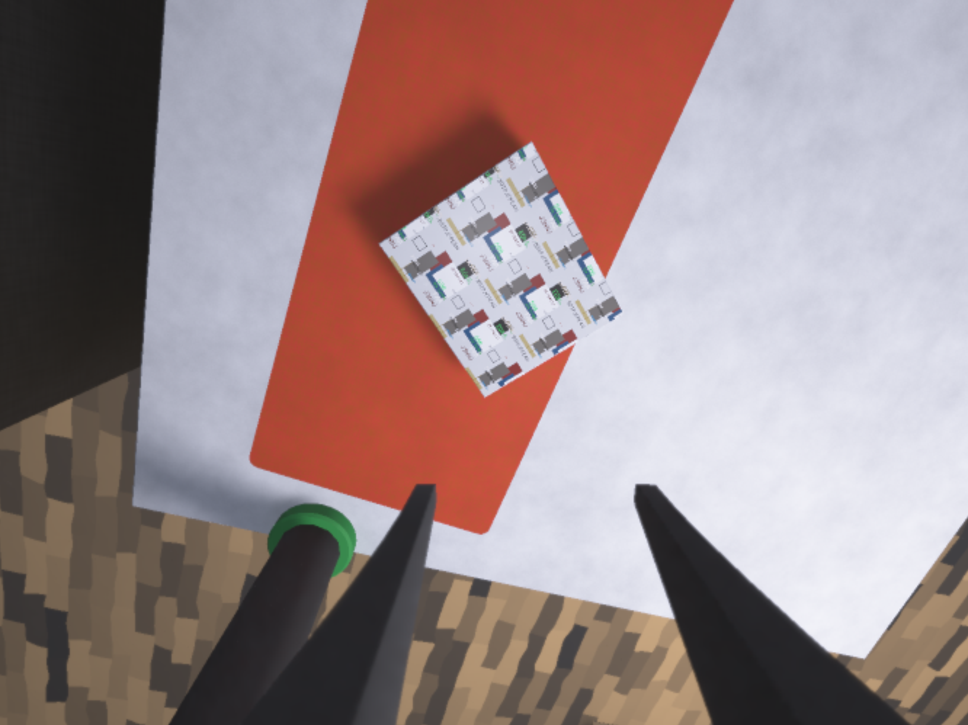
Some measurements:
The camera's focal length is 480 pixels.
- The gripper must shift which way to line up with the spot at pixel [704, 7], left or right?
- Going by the photo, right.
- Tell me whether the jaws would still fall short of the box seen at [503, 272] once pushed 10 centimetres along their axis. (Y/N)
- Y
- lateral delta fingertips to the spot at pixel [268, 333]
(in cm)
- Roughly 23.3 centimetres left for the spot at pixel [268, 333].
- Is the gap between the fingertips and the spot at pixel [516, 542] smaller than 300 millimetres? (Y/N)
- N
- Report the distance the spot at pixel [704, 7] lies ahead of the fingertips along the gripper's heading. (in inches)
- The spot at pixel [704, 7]: 13.3 inches.
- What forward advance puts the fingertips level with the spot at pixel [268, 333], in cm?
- About 32.3 centimetres, forward only.
